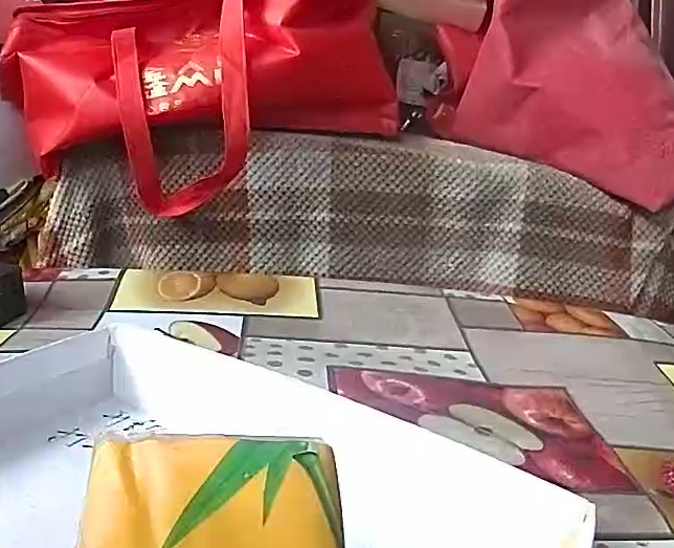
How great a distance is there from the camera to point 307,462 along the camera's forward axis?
12.1 centimetres

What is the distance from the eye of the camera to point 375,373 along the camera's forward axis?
0.40m

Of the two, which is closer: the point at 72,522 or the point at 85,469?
the point at 72,522

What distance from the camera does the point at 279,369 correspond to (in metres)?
0.38

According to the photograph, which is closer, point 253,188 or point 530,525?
point 530,525

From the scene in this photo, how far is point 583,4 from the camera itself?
0.62 meters

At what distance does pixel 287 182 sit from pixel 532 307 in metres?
0.27

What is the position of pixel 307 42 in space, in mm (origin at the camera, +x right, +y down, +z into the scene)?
(-19, -228, 606)

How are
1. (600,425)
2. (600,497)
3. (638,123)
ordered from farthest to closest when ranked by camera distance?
(638,123) > (600,425) > (600,497)

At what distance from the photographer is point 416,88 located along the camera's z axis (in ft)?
2.63

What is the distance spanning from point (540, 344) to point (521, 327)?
30mm

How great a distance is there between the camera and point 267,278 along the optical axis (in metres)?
0.53

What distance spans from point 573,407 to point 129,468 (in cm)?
34.0

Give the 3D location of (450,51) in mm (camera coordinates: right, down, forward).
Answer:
(146, -277, 759)

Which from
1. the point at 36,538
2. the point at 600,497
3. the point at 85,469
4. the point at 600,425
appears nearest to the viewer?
the point at 36,538

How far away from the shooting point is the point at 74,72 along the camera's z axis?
1.977ft

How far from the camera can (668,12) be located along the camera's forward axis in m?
0.76

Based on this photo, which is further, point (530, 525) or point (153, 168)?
point (153, 168)

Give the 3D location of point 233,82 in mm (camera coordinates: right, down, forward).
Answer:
(-87, -182, 583)

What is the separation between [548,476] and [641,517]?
5.3cm

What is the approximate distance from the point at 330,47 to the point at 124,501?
584mm

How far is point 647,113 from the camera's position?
599 mm
